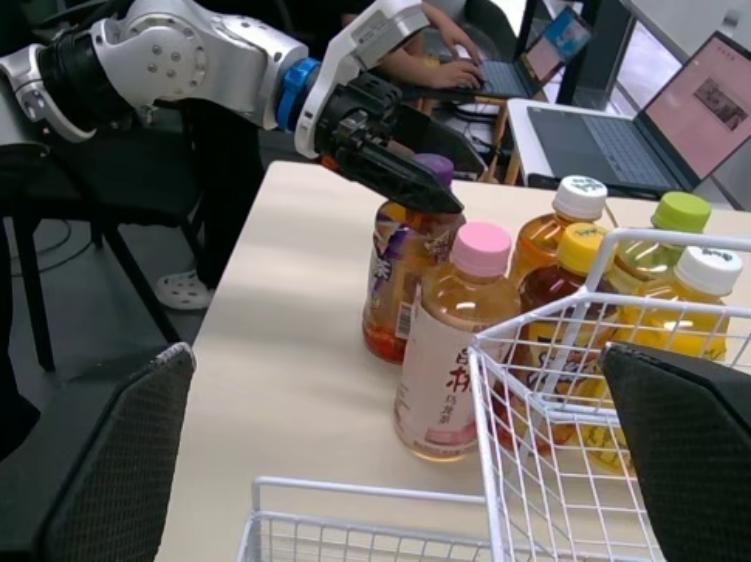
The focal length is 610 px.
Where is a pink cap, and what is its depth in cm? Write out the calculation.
Location: (482, 248)
Edges: (454, 242), (508, 256)
Size in pixels = √((508 − 454)² + (256 − 242)²) = 56 px
Real size ≈ 3.0 cm
Distance from the camera = focal length × real size / size in pixels = 610 × 3.0 / 56 = 32.7 cm
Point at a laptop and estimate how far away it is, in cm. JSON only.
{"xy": [726, 93], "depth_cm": 114.3}
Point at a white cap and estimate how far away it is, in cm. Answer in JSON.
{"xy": [705, 270], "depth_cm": 33.3}
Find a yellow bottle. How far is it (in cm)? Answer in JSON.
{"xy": [468, 294], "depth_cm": 33.9}
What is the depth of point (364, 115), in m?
0.389
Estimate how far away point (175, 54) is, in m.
0.371
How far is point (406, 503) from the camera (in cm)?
37.7
